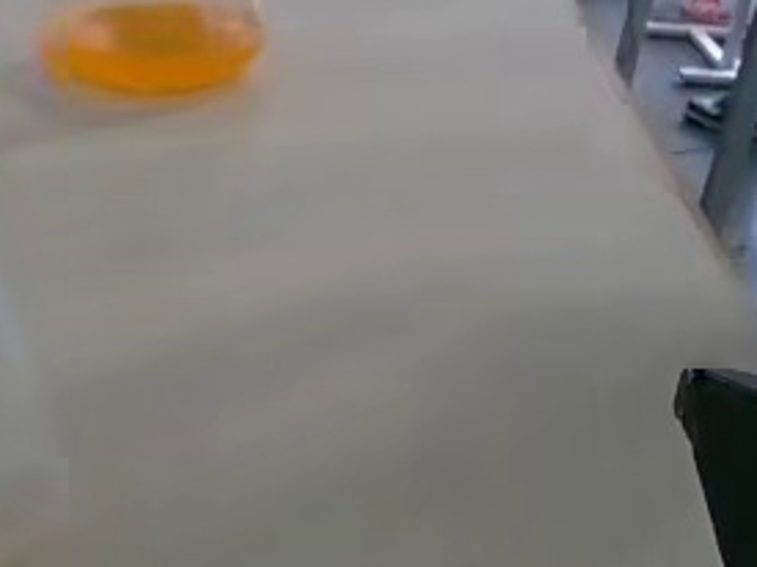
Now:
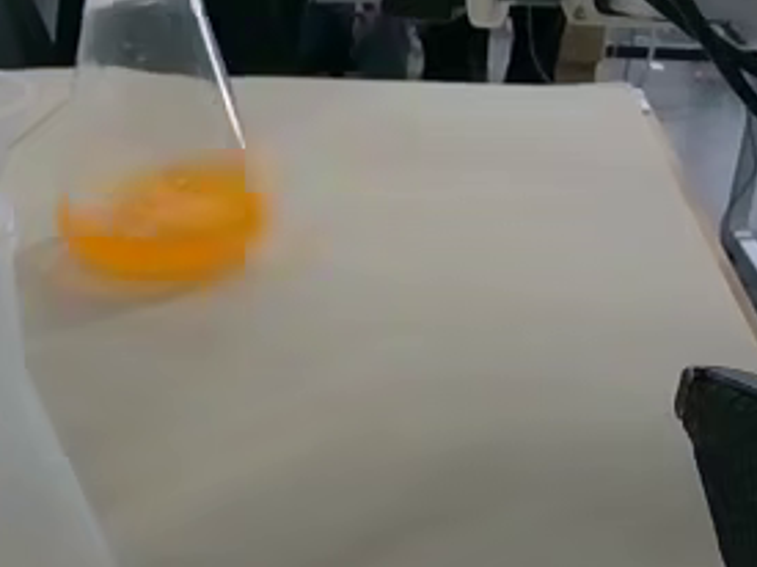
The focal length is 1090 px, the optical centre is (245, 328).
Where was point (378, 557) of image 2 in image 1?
[289, 357]
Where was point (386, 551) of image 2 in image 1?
[297, 352]
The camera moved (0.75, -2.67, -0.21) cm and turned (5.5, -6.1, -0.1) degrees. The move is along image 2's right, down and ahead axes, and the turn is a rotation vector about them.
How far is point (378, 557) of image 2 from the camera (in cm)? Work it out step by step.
Match in image 1: (289, 357)
Lens distortion: small
Without the rotation = (289, 357) rotated by (-5.5, 6.1, 0.1) degrees = (407, 463)
Disparity in y = 463 - 557 = -94 px
Pixels from centre = 463 - 328 = 135 px
Depth = (focal length * move down - pixels from centre * move ahead) / disparity = (1090 * (-2.67) - 135 * (-0.21)) / (-94) = (-2910.3 - (-28.35)) / (-94) = -2881.95 / (-94) = 30.7 cm
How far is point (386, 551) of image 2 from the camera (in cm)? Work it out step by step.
Match in image 1: (297, 352)
Lens distortion: small
Without the rotation = (297, 352) rotated by (-5.5, 6.1, 0.1) degrees = (415, 458)
Disparity in y = 458 - 551 = -93 px
Pixels from centre = 458 - 328 = 130 px
Depth = (focal length * move down - pixels from centre * move ahead) / disparity = (1090 * (-2.67) - 130 * (-0.21)) / (-93) = (-2910.3 - (-27.3)) / (-93) = -2883 / (-93) = 31.0 cm
